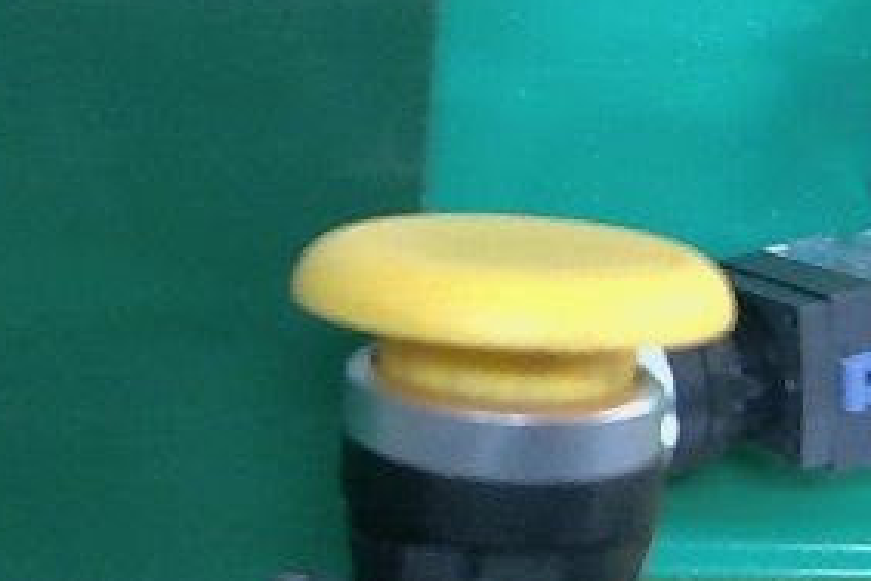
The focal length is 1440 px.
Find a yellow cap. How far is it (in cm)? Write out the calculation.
Position in the image: (492, 310)
Edges: (313, 312), (733, 312)
Size in the image = 733 − 313 = 420 px
Actual size ≈ 3.9 cm
Distance from the camera = focal length × actual size / size in the image = 1440 × 3.9 / 420 = 13.4 cm
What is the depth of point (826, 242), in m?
0.252
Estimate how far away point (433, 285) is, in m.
0.129
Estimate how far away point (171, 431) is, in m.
0.168
